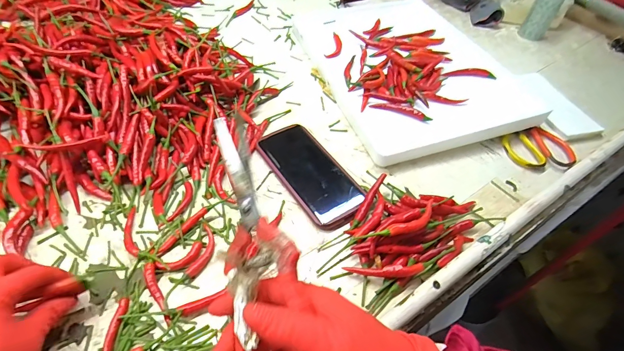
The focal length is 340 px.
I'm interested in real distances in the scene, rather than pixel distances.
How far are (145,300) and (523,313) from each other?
1312mm

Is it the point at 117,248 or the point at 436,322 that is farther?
the point at 436,322

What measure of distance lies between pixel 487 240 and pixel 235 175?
0.308 meters

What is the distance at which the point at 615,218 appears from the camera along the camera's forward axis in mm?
1098

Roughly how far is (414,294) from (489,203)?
0.639 ft

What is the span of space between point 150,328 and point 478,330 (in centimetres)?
112.5

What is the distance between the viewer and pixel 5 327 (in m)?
0.259

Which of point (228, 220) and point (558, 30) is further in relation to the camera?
point (558, 30)

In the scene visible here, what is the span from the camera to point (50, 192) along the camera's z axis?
0.417m

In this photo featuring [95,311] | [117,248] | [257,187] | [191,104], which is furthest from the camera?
[191,104]

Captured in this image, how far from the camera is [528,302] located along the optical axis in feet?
3.935

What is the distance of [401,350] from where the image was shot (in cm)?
20.9

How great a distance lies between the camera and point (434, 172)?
1.634 feet

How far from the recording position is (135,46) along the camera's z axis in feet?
1.776

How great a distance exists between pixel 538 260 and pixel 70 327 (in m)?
1.298

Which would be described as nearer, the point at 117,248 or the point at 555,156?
the point at 117,248

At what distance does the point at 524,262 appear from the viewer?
1180mm

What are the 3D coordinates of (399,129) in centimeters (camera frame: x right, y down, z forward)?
(13.4, -7.0, 52.8)

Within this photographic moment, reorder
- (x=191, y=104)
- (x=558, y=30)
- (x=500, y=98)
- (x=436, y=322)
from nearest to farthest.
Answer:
(x=191, y=104), (x=500, y=98), (x=436, y=322), (x=558, y=30)

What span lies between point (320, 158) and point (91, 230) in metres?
0.293

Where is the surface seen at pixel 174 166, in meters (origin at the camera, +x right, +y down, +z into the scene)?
(-0.182, -0.011, 0.456)

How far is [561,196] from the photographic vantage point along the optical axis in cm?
48.1

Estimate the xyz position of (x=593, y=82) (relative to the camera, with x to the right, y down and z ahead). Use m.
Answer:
(0.618, -0.204, 0.757)
